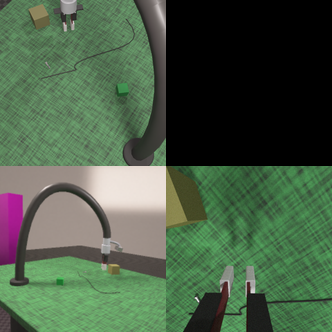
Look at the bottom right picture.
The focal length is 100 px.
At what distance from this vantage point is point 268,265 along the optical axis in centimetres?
18.3

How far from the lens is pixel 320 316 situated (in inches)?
8.63

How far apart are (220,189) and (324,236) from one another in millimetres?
179

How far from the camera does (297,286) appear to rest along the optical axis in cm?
19.6

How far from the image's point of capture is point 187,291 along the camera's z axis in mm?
206

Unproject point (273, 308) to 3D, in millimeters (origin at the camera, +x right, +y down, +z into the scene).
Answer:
(53, 127, 215)

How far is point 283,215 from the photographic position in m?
0.155

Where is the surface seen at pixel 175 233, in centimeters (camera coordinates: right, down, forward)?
(-12.9, -2.7, 16.6)

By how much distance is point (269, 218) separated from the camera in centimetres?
15.7

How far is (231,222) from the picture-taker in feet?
0.523

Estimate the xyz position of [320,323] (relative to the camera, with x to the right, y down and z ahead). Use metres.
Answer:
(0.159, 0.165, 0.225)

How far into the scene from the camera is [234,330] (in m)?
0.241

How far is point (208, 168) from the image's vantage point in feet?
0.447
